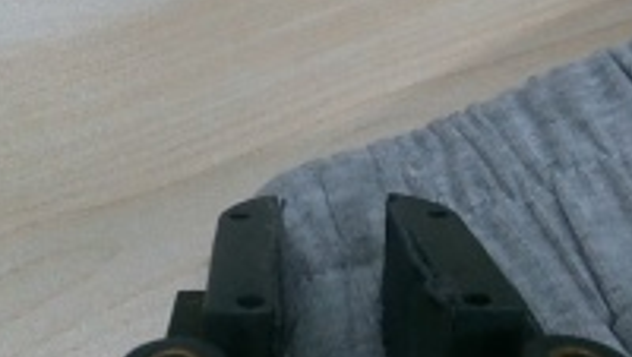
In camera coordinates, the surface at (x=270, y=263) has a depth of 0.085 m.
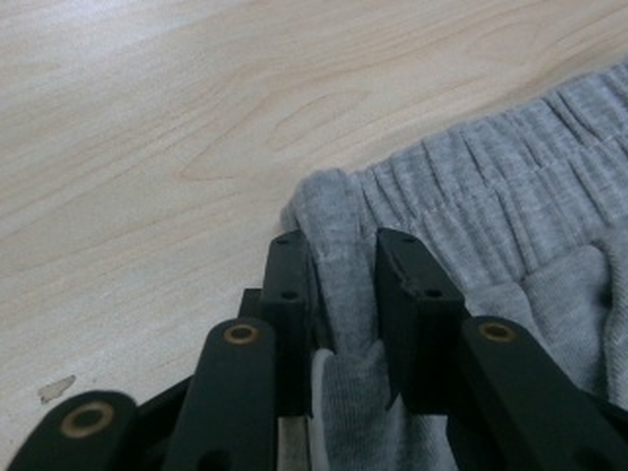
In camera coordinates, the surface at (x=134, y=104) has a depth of 0.129 m.
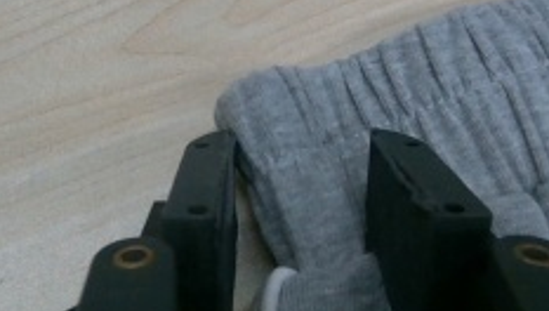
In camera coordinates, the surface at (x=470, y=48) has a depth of 0.113 m.
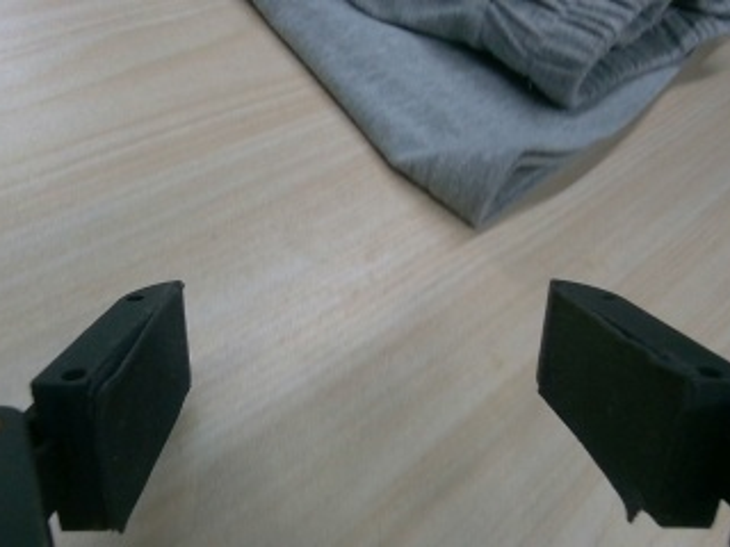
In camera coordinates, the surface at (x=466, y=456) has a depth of 0.124 m.
